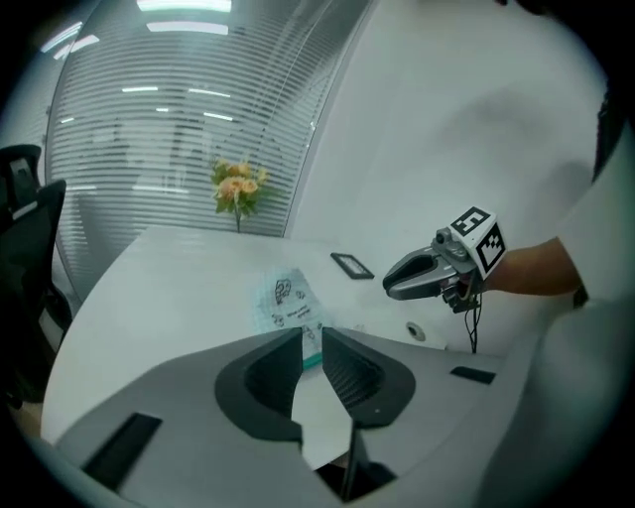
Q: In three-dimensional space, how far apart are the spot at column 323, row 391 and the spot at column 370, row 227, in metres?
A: 0.608
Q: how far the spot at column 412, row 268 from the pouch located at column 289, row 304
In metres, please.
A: 0.227
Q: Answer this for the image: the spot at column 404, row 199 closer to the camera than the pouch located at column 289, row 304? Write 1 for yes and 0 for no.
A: 0
